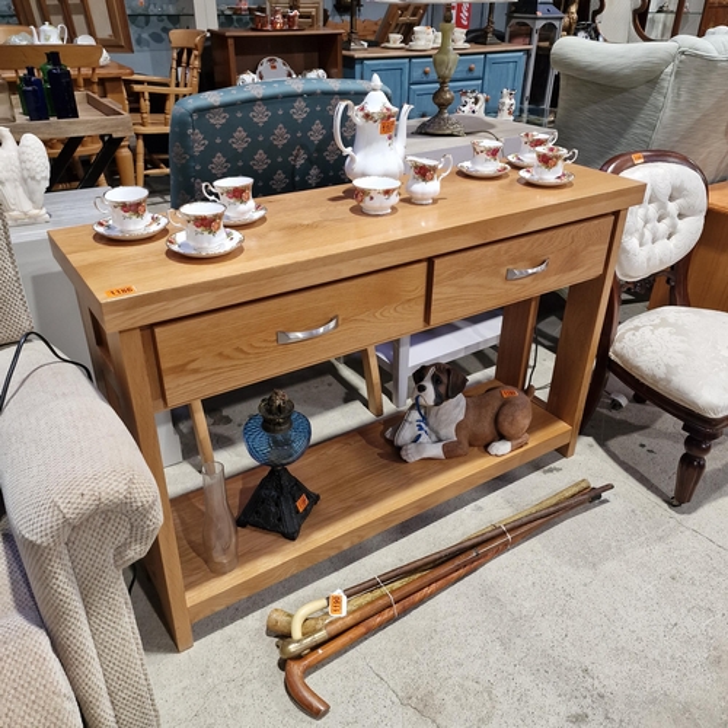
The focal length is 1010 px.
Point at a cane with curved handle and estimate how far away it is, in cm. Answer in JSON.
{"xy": [398, 610], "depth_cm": 216.1}
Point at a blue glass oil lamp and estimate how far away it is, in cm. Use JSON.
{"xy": [277, 453], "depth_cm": 220.5}
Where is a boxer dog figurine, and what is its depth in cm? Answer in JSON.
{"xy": [460, 417], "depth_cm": 246.5}
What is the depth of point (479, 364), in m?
3.18
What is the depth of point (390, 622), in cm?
220.0
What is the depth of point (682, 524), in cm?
246.0
